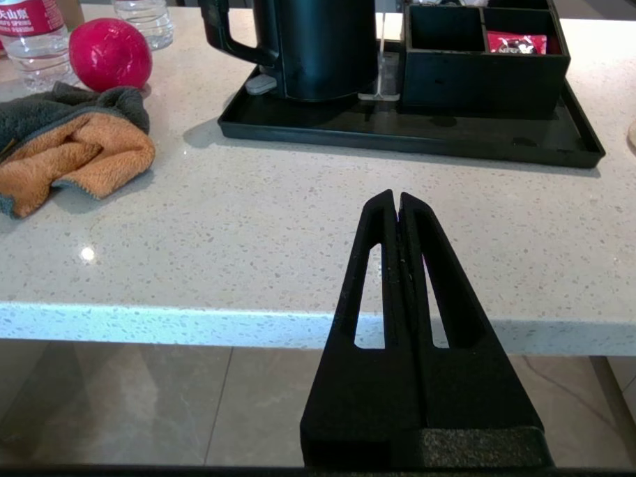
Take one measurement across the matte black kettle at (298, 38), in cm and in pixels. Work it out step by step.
True size: about 16.5 cm
Opposite edges: (207, 38), (375, 38)
Size in pixels = 375 - 207 = 168 px
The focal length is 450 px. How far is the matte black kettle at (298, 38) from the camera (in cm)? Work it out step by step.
Depth = focal length * true size / size in pixels = 450 * 16.5 / 168 = 44.2 cm
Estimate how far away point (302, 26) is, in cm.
43.2
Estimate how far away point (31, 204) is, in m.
0.349
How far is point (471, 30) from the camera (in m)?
0.510
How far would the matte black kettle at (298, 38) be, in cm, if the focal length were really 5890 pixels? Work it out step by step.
Depth = focal length * true size / size in pixels = 5890 * 16.5 / 168 = 578.5 cm
